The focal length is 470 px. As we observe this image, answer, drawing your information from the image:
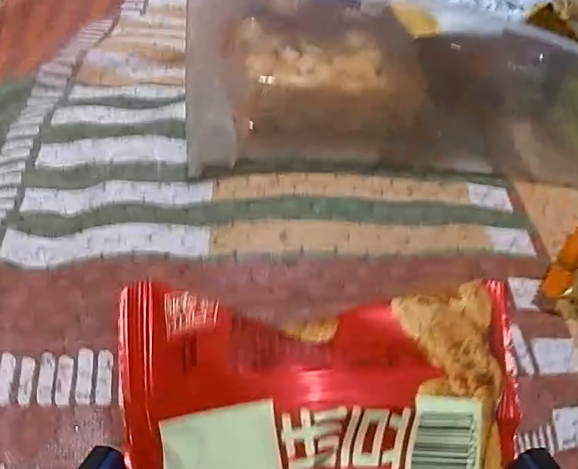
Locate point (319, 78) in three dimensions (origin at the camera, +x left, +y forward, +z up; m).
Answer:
(-0.009, 0.149, 0.053)

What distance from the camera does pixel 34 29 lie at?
0.912 ft

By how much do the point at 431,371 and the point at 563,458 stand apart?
0.201 ft

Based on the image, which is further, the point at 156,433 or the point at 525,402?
the point at 525,402

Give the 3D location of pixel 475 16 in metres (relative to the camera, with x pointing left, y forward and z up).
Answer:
(-0.058, 0.133, 0.074)

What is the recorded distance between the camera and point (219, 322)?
100 millimetres

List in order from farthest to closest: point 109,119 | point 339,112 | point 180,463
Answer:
point 109,119 > point 339,112 > point 180,463

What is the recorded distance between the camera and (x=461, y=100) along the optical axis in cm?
16.1

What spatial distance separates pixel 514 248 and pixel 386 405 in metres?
0.104

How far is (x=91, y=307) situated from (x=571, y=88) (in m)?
0.192

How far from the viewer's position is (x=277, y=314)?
132 millimetres

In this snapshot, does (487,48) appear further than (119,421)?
Yes

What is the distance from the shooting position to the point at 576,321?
13.8 cm

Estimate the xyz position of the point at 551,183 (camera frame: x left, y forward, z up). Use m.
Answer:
(-0.124, 0.197, 0.029)

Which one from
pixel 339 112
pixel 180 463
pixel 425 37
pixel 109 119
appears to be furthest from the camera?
pixel 109 119

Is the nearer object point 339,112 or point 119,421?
point 119,421

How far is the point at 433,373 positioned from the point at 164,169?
12.6 cm

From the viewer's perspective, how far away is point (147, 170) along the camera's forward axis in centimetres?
17.2

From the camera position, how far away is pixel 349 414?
82mm

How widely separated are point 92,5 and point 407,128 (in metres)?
0.253

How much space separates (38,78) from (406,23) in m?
0.175

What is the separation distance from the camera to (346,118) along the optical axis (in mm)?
166

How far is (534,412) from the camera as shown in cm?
11.5
